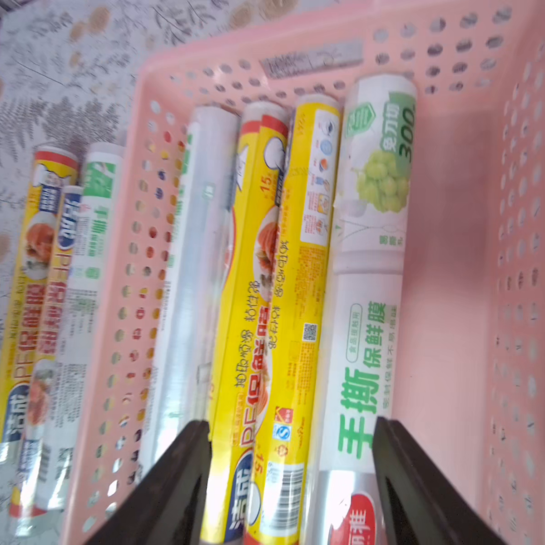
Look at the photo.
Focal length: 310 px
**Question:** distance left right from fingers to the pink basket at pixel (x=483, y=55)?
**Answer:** I'd say 10.8 cm to the right.

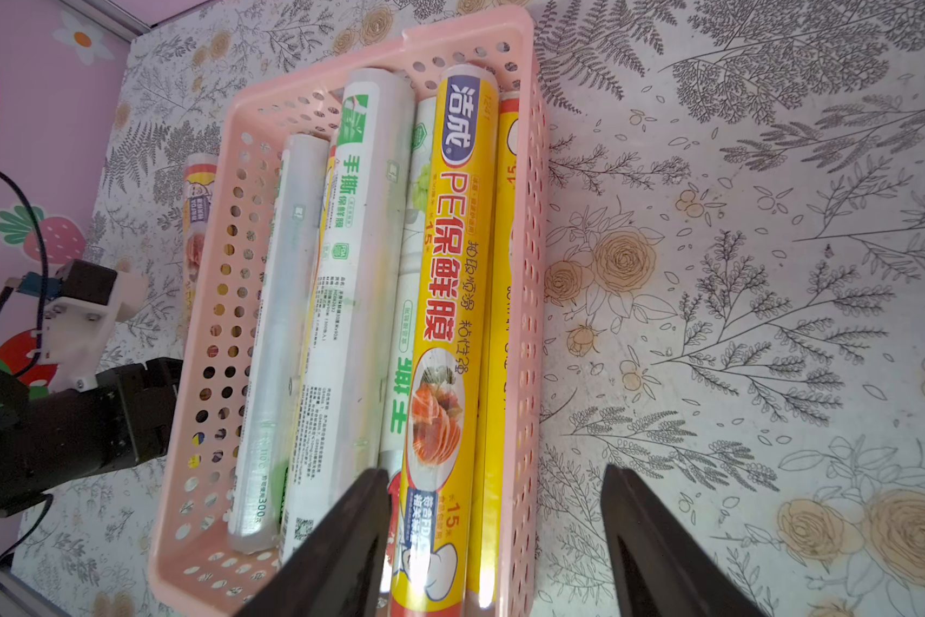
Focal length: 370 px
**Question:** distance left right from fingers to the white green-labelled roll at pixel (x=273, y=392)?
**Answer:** I'd say 17.7 cm to the left.

